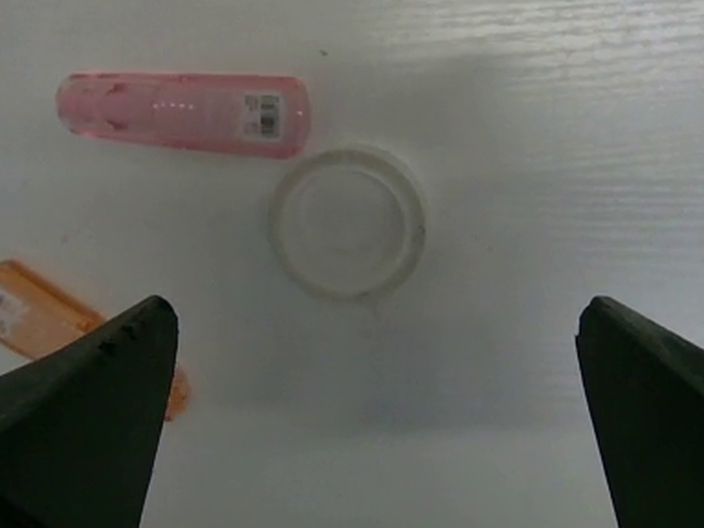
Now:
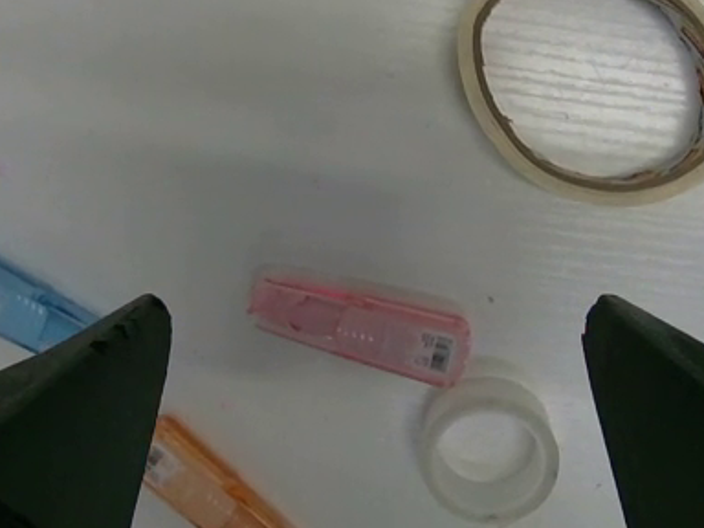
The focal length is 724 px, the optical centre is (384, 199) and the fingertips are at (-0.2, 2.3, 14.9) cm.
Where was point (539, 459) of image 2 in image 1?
[403, 217]
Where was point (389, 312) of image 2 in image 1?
[208, 83]
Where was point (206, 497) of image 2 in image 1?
[58, 337]
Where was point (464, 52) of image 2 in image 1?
out of view
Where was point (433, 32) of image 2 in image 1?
out of view
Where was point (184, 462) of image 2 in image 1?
[28, 303]
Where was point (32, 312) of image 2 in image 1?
out of view
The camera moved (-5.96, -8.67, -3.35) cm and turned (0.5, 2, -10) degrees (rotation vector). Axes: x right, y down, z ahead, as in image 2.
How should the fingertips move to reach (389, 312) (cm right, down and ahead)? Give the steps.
Match in image 1: (208, 83)
Lens distortion: small
Corrected for the turn = (208, 83) rotated by (-0.5, -2, 10) degrees = (204, 57)
Shift in y = 57 - 312 = -255 px
Pixels from centre = 57 - 199 = -142 px
Depth = (focal length * move down - pixels from centre * move ahead) / shift = (724 * (-8.67) - (-142) * (-3.35)) / (-255) = (-6277.08 - 475.7) / (-255) = -6752.78 / (-255) = 26.5 cm
Right of the camera = (x - centre x) * depth / focal length = (389 - 384) * 26.5 / 724 = 0.2 cm
Down from the camera = (y - centre y) * depth / focal length = (312 - 199) * 26.5 / 724 = 4.1 cm
From the fingertips = (right, down, depth) - fingertips = (0.2, 4.1, 26.5) - (-0.2, 2.3, 14.9) = (0.4, 1.8, 11.6) cm
Is that point where the fingertips would close? no
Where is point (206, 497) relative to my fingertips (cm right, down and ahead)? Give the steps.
Match in image 1: (58, 337)
Lens distortion: small
Corrected for the turn = (58, 337) rotated by (-0.5, -2, 10) degrees = (7, 284)
Shift in y = 284 - 497 = -213 px
Pixels from centre = 284 - 199 = 85 px
Depth = (focal length * move down - pixels from centre * move ahead) / shift = (724 * (-8.67) - 85 * (-3.35)) / (-213) = (-6277.08 - (-284.75)) / (-213) = -5992.33 / (-213) = 28.1 cm
Right of the camera = (x - centre x) * depth / focal length = (206 - 384) * 28.1 / 724 = -6.9 cm
Down from the camera = (y - centre y) * depth / focal length = (497 - 199) * 28.1 / 724 = 11.6 cm
From the fingertips = (right, down, depth) - fingertips = (-6.9, 11.6, 28.1) - (-0.2, 2.3, 14.9) = (-6.7, 9.3, 13.2) cm
Is that point where the fingertips would close? no
